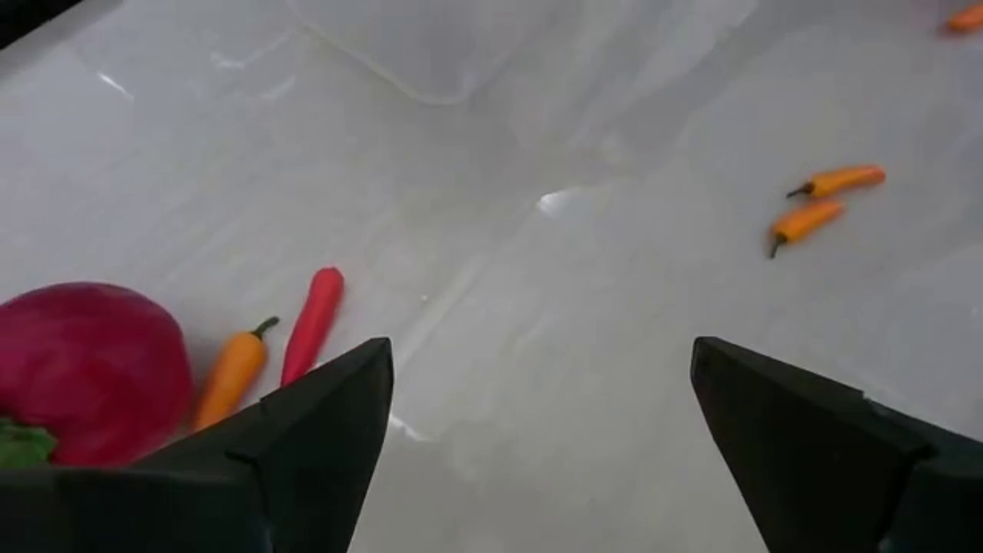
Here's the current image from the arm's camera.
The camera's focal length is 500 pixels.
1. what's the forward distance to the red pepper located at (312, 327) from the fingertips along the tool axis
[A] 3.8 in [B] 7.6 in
[A]
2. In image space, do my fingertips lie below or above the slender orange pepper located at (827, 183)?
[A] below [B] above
[A]
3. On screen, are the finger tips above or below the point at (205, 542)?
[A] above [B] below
[A]
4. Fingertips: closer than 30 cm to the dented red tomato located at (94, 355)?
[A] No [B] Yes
[B]
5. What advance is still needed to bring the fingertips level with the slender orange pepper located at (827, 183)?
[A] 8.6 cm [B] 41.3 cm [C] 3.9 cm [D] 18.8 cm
[D]
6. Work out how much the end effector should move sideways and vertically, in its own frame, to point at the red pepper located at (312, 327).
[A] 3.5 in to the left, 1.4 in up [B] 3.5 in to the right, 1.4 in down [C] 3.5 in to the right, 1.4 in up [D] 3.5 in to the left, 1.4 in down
[D]
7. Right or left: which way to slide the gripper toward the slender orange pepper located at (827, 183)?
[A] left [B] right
[B]
